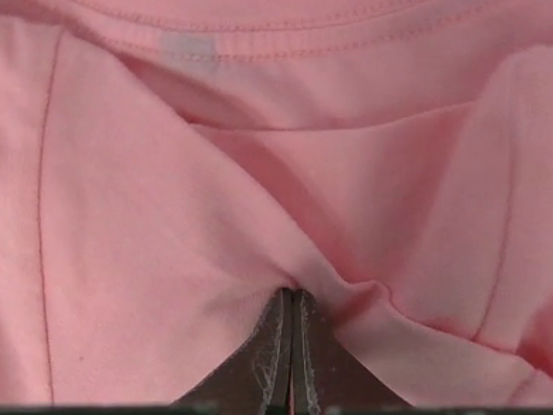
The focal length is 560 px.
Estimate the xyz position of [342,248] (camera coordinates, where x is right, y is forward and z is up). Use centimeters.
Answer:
(1.7, 14.1, -1.1)

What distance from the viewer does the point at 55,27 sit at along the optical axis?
0.153 meters

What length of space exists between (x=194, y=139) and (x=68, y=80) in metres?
0.040

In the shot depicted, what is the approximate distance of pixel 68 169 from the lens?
0.510 ft

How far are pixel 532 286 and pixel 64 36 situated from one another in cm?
13.7

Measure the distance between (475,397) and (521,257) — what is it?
0.128 feet

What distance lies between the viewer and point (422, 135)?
132 millimetres

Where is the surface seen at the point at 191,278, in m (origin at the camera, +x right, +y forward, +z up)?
(-0.023, 0.152, -0.019)

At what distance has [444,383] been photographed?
0.457 feet

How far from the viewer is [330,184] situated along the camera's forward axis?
139 mm

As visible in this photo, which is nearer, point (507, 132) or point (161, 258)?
point (507, 132)

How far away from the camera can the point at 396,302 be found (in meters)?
0.141

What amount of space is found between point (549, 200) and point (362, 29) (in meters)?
0.059

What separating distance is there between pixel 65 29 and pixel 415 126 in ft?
0.318

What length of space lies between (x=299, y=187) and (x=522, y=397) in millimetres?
78

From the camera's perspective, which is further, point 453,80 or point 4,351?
point 4,351

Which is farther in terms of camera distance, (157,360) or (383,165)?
(157,360)

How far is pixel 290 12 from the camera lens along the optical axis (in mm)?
136

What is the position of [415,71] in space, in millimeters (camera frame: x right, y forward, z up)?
(33, 131, 32)

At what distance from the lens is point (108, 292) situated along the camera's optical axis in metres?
0.159

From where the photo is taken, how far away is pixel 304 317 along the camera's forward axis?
124 millimetres
